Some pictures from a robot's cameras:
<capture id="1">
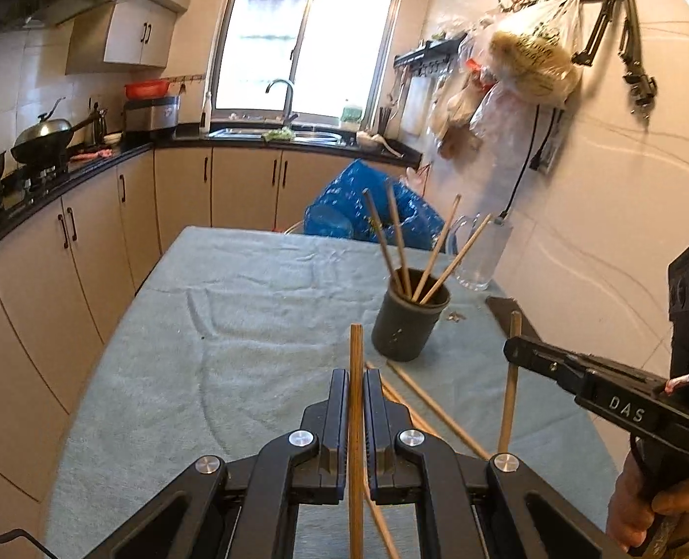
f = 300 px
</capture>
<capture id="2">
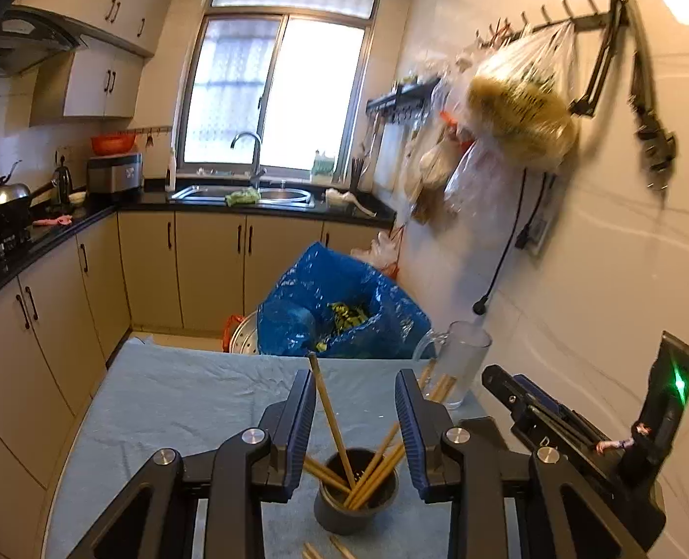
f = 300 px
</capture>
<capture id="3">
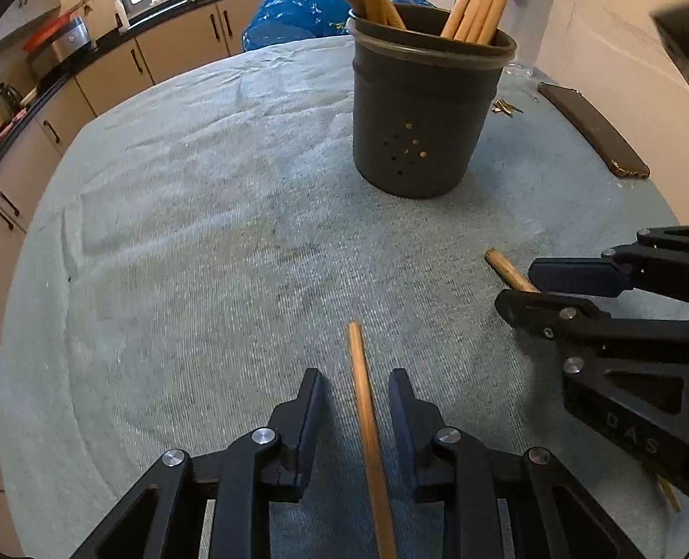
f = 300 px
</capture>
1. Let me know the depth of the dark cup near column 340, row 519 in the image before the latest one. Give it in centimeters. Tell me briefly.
24.5 cm from the camera.
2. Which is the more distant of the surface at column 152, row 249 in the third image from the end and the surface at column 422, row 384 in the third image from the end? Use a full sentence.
The farther one is the surface at column 152, row 249 in the third image from the end.
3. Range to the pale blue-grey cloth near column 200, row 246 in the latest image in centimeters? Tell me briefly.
I'd say 16.4 cm.
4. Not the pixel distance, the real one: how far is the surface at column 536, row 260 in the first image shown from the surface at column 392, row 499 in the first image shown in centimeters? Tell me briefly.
Around 76.7 cm, point to point.
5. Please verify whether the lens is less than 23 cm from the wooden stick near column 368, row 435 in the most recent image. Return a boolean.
True
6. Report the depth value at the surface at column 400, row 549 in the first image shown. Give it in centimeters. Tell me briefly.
Looks like 18.3 cm.
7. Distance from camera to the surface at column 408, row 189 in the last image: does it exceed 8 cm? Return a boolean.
True
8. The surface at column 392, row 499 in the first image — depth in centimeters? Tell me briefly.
Roughly 6.1 cm.
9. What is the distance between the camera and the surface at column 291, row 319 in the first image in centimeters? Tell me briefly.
It's roughly 42.5 cm from the lens.
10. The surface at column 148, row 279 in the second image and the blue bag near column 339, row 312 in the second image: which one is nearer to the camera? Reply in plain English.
Looks like the blue bag near column 339, row 312 in the second image.
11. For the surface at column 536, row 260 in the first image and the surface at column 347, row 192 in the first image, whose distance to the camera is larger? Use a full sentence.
It would be the surface at column 347, row 192 in the first image.
